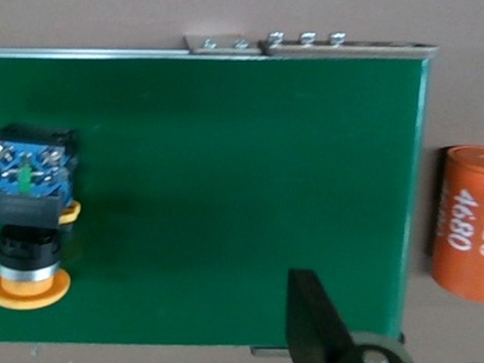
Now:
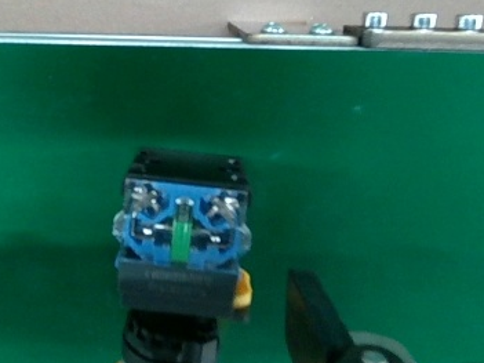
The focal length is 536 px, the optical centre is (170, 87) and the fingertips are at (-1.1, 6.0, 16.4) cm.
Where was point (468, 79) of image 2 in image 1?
[331, 76]
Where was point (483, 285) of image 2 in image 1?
[346, 217]
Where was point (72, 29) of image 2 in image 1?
[68, 43]
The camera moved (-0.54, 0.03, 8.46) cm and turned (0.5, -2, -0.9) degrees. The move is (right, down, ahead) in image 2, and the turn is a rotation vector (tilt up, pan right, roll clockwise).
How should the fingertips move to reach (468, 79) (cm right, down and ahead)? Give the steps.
Same point in image 1: (331, 76)
Lens distortion: small
Without the rotation = (331, 76) rotated by (-0.5, 2, 0.9) degrees = (352, 83)
Disparity in x = 352 - 468 = -116 px
Pixels from centre = 352 - 170 = 182 px
Depth = (focal length * move right - pixels from centre * move ahead) / disparity = (536 * (-0.54) - 182 * 8.46) / (-116) = (-289.44 - 1539.72) / (-116) = -1829.16 / (-116) = 15.8 cm
Right of the camera = (x - centre x) * depth / focal length = (468 - 170) * 15.8 / 536 = 8.8 cm
Down from the camera = (y - centre y) * depth / focal length = (79 - 87) * 15.8 / 536 = -0.2 cm
Offset = (right, down, depth) - fingertips = (8.8, -0.2, 15.8) - (-1.1, 6.0, 16.4) = (9.9, -6.2, -0.6) cm
If I closed now, would that point be between the fingertips? no
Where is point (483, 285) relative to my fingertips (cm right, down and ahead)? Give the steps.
Same point in image 1: (346, 217)
Lens distortion: small
Without the rotation = (346, 217) rotated by (-0.5, 2, 0.9) degrees = (365, 227)
Disparity in x = 365 - 483 = -118 px
Pixels from centre = 365 - 170 = 195 px
Depth = (focal length * move right - pixels from centre * move ahead) / disparity = (536 * (-0.54) - 195 * 8.46) / (-118) = (-289.44 - 1649.7) / (-118) = -1939.14 / (-118) = 16.4 cm
Right of the camera = (x - centre x) * depth / focal length = (483 - 170) * 16.4 / 536 = 9.6 cm
Down from the camera = (y - centre y) * depth / focal length = (285 - 87) * 16.4 / 536 = 6.1 cm
Offset = (right, down, depth) - fingertips = (9.6, 6.1, 16.4) - (-1.1, 6.0, 16.4) = (10.7, 0.1, 0.0) cm
If I closed now, would that point be between the fingertips? no
